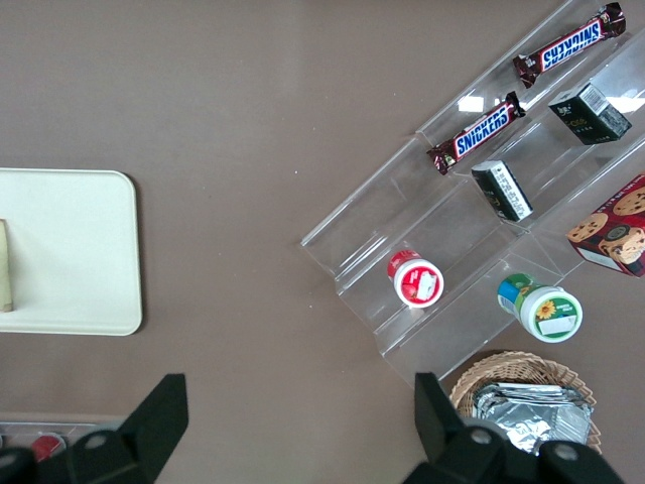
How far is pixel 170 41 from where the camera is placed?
0.57m

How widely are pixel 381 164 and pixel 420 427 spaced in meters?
0.49

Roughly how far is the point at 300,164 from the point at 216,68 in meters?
0.18

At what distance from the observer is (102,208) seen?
61.1cm

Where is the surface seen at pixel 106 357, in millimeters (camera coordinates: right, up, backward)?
(-363, -194, -658)

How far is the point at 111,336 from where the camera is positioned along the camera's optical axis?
2.131 ft

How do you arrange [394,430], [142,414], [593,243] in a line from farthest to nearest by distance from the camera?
[394,430], [593,243], [142,414]

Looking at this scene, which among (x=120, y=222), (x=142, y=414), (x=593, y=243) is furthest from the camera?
(x=120, y=222)

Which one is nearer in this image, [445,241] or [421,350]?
[421,350]

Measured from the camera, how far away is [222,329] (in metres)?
0.64

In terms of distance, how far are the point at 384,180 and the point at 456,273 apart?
17.8 cm

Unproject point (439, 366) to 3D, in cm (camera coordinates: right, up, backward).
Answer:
(14.8, -17.0, -53.4)

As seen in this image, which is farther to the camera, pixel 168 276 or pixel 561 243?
pixel 168 276

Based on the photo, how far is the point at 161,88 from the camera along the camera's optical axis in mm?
582

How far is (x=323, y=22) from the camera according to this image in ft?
1.84

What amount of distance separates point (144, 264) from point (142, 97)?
0.25 metres

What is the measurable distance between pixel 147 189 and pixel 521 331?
619mm

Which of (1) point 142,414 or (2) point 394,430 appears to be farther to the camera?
(2) point 394,430

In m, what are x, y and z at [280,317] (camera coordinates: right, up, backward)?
(-0.076, -0.124, -0.633)

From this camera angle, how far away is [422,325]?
514 millimetres

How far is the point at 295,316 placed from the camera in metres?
0.63

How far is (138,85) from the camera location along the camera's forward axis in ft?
1.91

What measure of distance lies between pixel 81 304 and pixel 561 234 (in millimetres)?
717
